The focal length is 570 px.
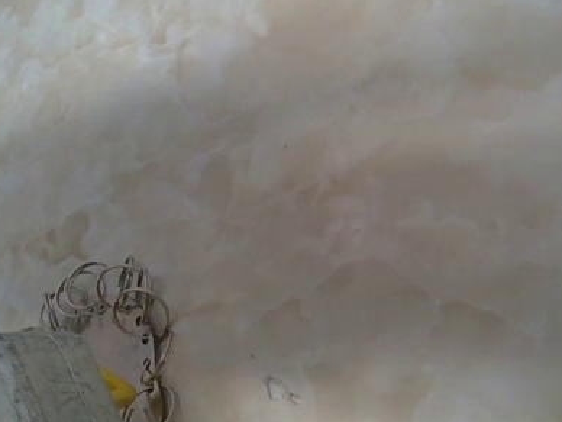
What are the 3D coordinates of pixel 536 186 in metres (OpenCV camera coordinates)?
(0.070, -0.007, 0.149)

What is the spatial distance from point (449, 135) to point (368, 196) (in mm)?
32

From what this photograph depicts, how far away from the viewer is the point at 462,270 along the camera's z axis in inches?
6.15

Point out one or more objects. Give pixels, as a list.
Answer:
- keyring (132, 313)

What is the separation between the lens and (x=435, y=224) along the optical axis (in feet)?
0.55

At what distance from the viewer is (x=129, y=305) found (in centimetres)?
25.2

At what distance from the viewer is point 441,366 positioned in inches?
6.01

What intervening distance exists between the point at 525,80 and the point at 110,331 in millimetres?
195

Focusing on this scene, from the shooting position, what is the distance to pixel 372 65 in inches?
7.81

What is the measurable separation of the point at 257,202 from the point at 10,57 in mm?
273

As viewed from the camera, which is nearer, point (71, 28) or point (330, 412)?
point (330, 412)

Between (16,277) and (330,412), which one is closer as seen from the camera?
(330,412)

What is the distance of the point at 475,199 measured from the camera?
0.523ft

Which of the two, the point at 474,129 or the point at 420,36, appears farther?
the point at 420,36

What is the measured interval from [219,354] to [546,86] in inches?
5.60

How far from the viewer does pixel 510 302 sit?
145mm

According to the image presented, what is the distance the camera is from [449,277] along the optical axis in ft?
0.52

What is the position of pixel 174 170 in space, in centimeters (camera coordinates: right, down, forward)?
(-4.5, -1.7, 25.7)
